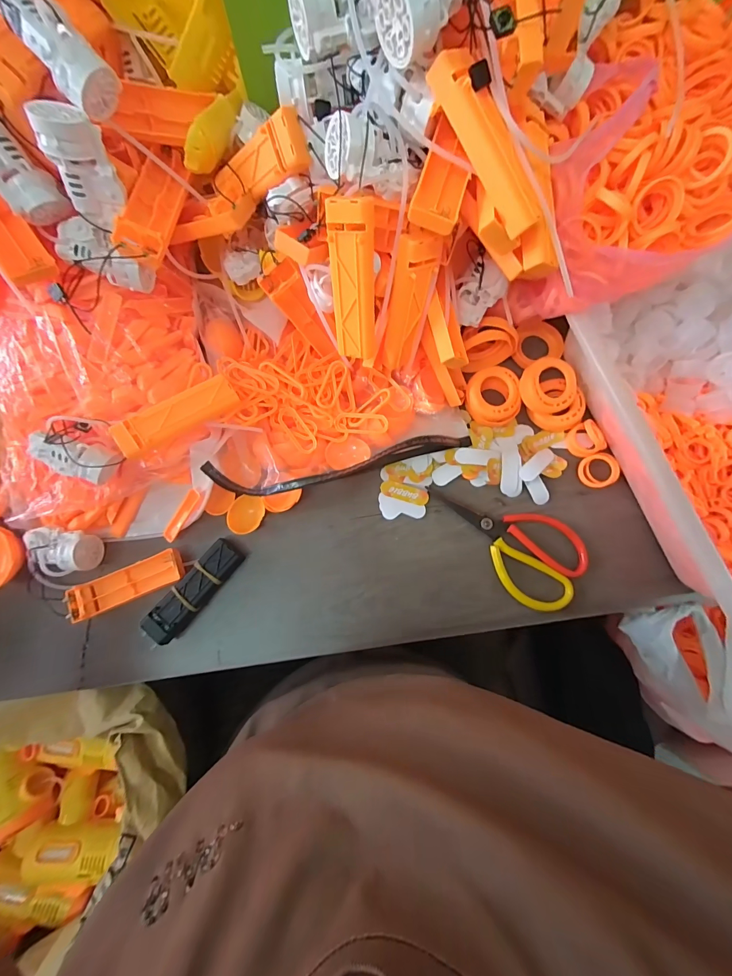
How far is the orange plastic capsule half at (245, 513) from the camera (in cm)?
38.7
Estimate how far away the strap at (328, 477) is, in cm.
36.7
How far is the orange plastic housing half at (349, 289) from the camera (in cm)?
28.6
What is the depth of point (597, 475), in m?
0.388
